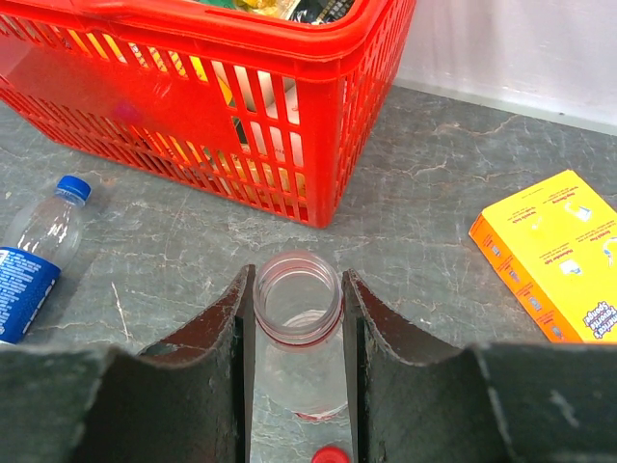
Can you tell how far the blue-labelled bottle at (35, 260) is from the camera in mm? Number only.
345
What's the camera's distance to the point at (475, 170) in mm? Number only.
415
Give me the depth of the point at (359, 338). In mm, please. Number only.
96
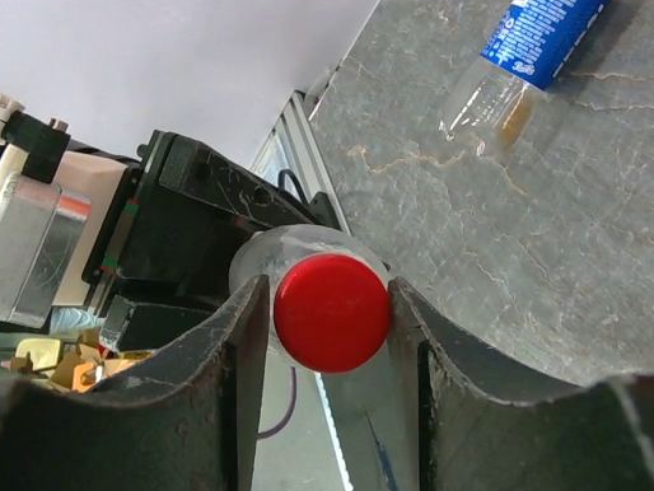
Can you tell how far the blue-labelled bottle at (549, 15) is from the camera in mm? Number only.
318
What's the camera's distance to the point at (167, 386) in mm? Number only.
74
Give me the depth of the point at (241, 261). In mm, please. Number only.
215
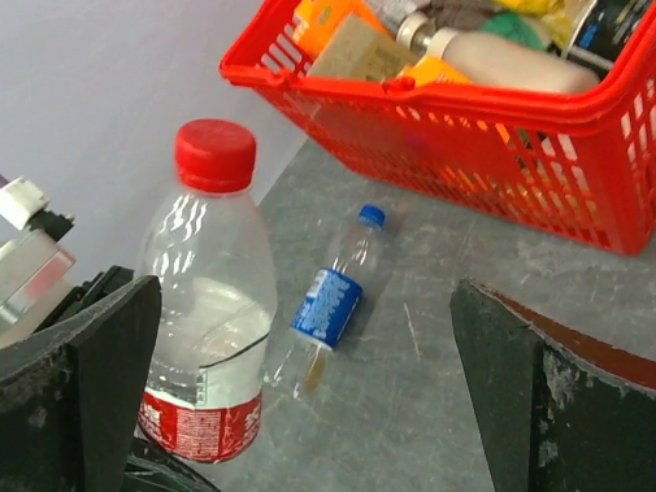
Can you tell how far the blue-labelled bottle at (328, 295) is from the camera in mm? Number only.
554
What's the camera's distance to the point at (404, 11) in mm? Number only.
610
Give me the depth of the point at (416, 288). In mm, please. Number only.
562
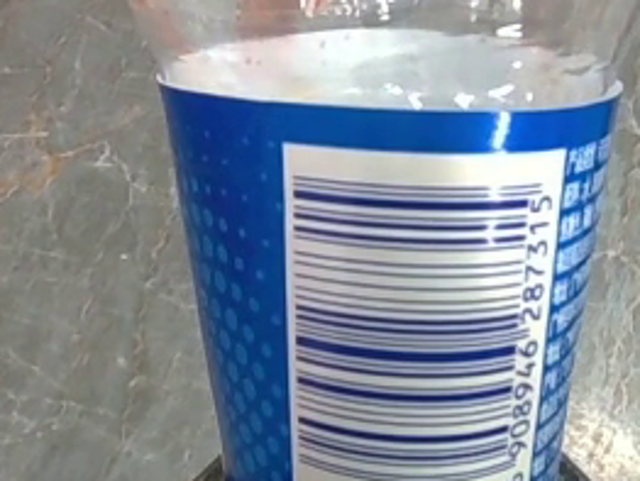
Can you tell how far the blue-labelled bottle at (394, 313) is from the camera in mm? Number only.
85
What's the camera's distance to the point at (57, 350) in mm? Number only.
355
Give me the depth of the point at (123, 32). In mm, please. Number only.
393
